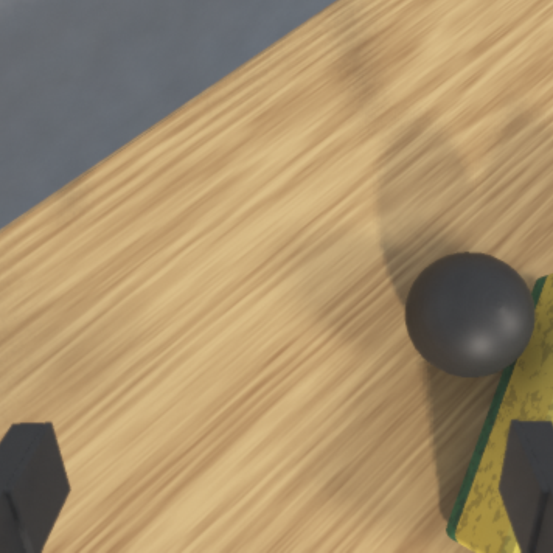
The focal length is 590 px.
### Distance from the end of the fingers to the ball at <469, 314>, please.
about 7.2 centimetres

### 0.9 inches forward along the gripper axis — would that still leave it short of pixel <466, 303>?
yes

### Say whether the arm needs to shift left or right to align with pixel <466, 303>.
right

